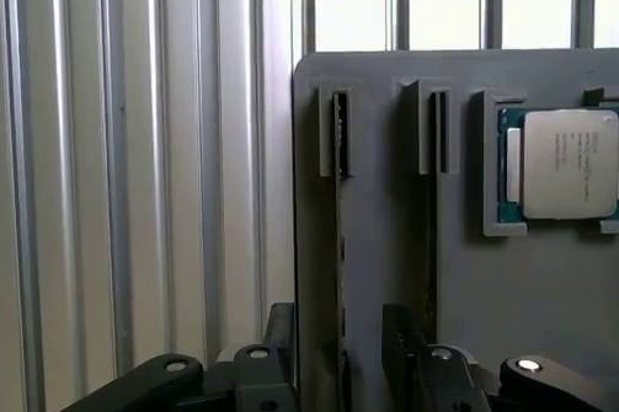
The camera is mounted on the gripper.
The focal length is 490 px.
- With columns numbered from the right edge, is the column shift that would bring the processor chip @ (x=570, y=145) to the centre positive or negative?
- Positive.
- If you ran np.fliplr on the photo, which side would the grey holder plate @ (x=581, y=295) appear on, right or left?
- Left.
